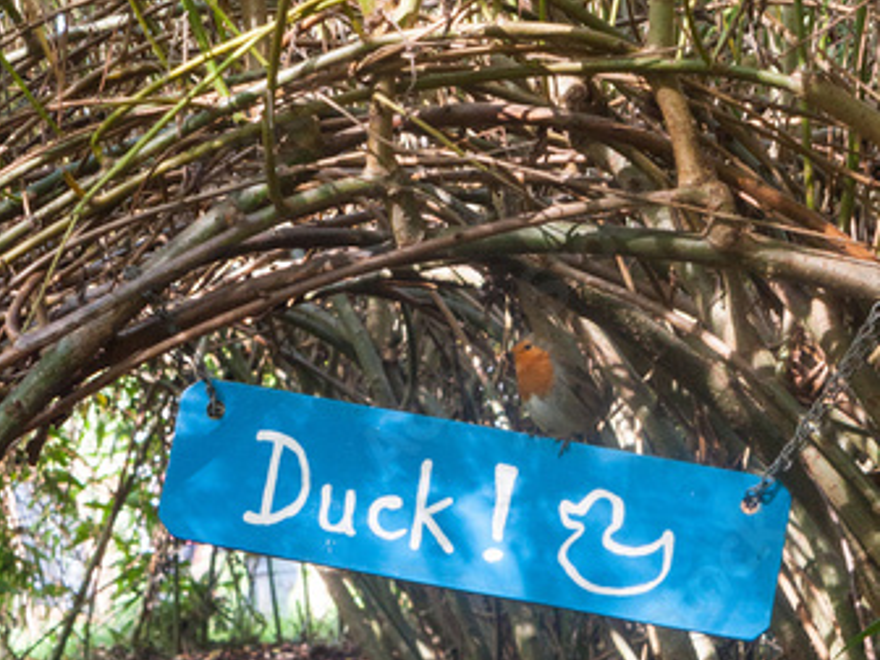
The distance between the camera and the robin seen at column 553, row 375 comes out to one hundred forty-two centimetres.
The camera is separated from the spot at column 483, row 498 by one hundred twenty-nine centimetres.
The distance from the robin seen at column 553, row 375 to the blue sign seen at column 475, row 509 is seventeen centimetres.
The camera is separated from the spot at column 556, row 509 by one hundred twenty-nine centimetres.
